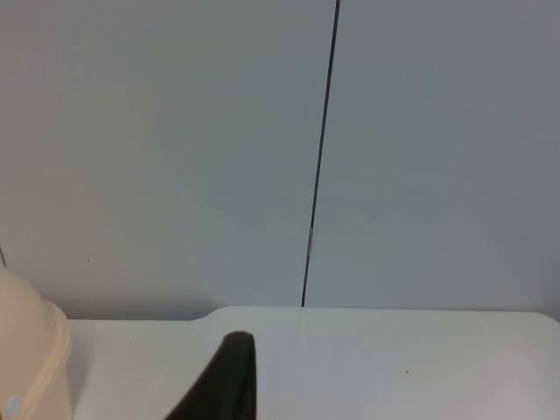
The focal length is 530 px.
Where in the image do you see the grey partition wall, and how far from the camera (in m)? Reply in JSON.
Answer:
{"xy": [176, 149], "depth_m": 0.599}

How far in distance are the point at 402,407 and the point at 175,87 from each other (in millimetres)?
449

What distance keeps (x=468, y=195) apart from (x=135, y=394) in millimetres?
466

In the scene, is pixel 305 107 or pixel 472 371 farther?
pixel 472 371

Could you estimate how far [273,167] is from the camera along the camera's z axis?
618 mm

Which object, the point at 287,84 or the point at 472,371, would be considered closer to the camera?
the point at 287,84

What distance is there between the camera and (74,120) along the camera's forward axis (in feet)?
1.88

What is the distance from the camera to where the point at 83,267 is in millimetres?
706

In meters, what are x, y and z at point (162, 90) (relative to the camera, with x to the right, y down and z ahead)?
(-0.121, -0.140, 0.555)

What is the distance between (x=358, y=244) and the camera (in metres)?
0.70

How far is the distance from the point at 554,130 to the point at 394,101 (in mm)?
189

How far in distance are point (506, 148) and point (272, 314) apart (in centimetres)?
37.2

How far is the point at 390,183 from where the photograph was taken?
63.9 centimetres

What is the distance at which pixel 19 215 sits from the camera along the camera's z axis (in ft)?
2.13

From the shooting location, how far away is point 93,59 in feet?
1.75

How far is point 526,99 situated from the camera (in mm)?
576

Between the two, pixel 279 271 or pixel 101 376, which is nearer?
pixel 101 376

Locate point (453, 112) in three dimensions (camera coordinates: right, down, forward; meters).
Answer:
(0.189, -0.123, 0.583)
